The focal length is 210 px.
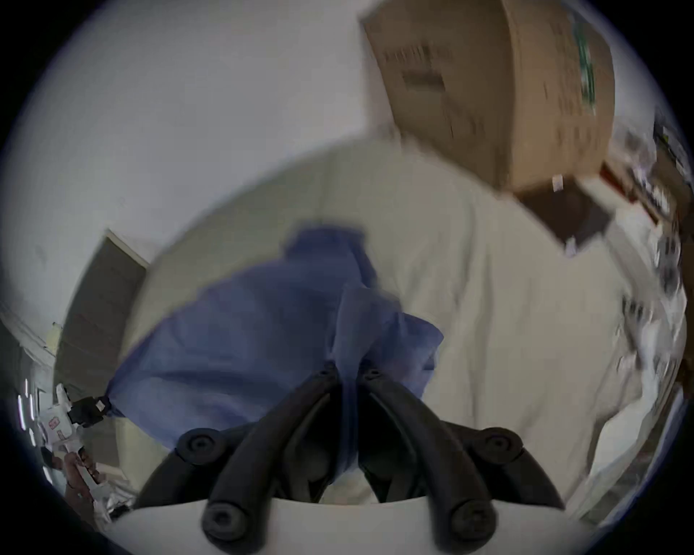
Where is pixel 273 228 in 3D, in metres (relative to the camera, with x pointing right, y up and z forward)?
(-0.166, 0.112, 0.441)

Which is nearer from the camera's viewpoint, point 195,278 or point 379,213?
point 379,213

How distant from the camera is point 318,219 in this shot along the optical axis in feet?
1.324

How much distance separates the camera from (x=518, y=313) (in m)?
0.189

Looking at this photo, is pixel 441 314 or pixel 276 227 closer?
pixel 441 314

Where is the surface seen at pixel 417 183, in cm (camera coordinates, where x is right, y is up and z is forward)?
(14.5, 19.4, 37.6)

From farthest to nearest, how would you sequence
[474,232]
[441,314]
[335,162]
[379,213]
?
[335,162] → [379,213] → [474,232] → [441,314]

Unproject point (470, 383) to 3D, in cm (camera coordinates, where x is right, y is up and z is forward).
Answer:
(13.0, -11.2, 17.2)

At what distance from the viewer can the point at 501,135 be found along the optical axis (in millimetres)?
220

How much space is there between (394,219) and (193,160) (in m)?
0.822

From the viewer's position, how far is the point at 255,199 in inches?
22.98

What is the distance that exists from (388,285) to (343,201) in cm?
22.7

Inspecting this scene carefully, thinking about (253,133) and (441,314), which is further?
(253,133)

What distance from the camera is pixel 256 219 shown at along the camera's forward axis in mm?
501

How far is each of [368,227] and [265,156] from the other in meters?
0.621

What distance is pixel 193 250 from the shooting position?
0.573 metres

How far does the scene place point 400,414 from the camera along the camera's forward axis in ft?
0.199

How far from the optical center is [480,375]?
0.567 feet

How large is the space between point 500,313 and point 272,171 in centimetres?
81.9

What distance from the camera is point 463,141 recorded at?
1.085 ft

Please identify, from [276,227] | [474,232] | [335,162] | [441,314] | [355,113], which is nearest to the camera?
[441,314]

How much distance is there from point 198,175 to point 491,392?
1.058 meters

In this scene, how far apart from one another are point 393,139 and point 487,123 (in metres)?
0.352
